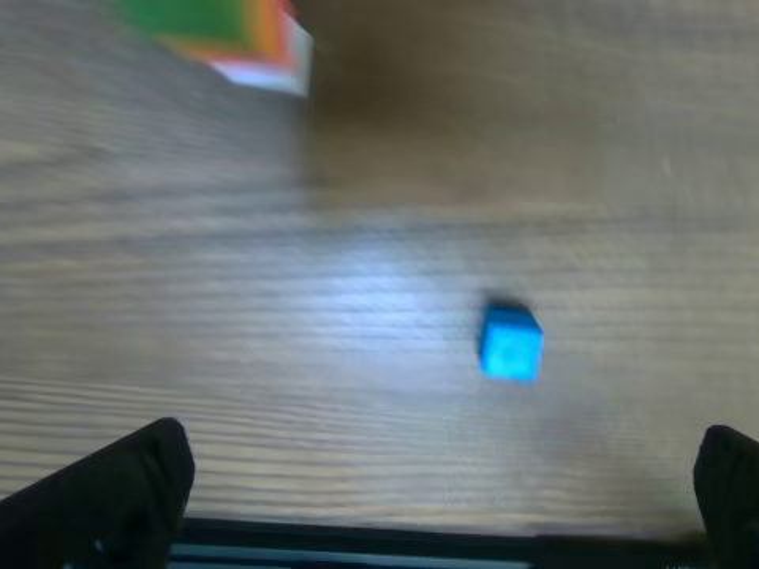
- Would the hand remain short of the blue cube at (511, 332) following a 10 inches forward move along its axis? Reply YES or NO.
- NO.
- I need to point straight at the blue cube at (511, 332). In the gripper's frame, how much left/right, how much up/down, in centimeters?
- Right 3.1 centimeters / down 6.0 centimeters.
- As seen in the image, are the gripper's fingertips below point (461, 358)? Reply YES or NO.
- YES.
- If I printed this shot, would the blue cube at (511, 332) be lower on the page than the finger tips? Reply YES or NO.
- NO.
